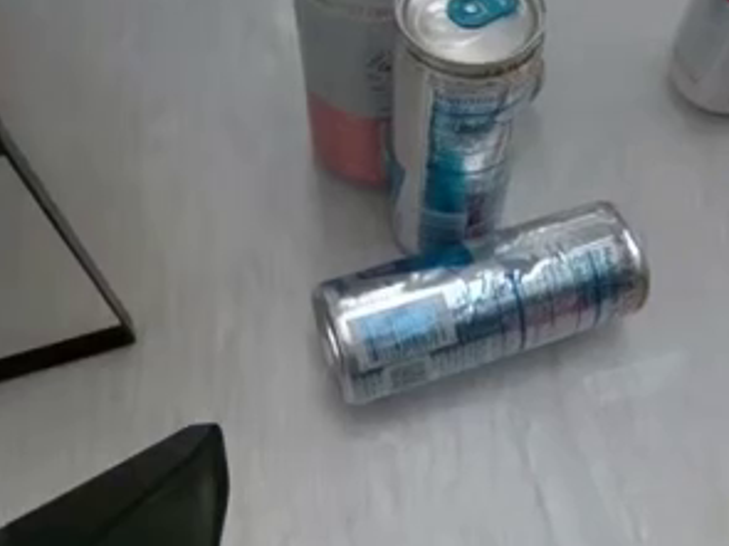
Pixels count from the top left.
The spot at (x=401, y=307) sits 0.311 meters from the camera.
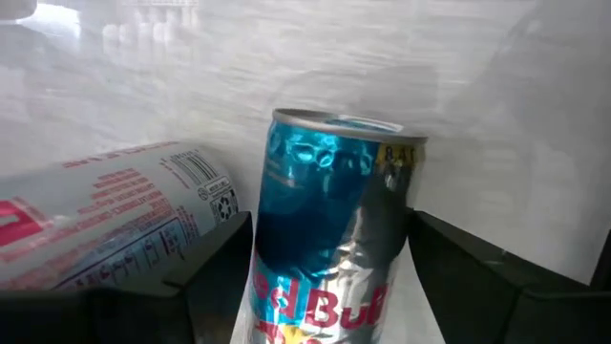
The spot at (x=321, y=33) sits 0.118 meters from the camera.
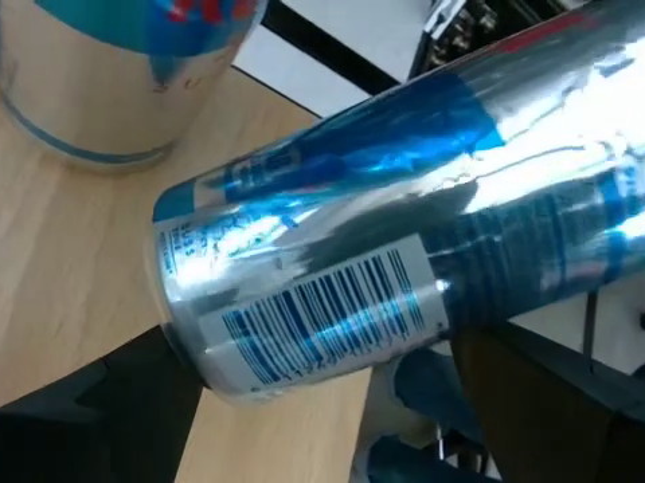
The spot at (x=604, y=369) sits 0.073 meters from the camera.
